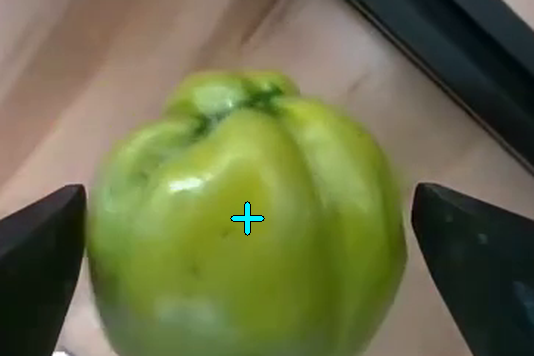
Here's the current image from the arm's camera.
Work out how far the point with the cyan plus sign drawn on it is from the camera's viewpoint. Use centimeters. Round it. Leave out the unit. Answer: 9
